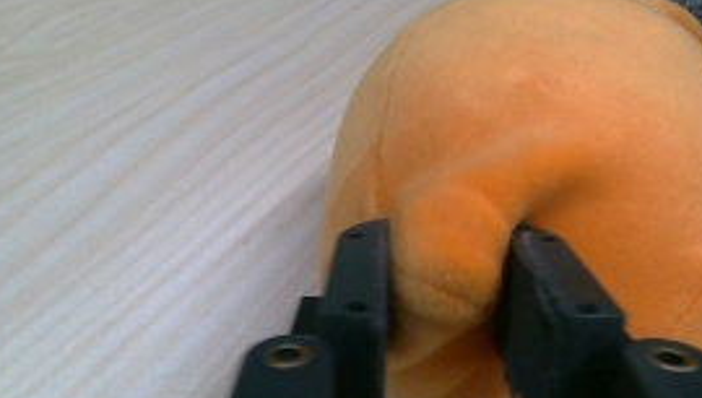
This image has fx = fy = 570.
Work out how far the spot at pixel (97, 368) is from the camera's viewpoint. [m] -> 0.161 m
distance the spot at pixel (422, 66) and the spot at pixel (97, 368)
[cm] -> 12.4 cm
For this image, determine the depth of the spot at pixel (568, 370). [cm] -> 7.0 cm
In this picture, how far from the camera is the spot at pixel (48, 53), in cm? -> 24.9 cm
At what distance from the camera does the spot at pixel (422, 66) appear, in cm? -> 10.4 cm
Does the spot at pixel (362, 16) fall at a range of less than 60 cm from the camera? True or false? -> true
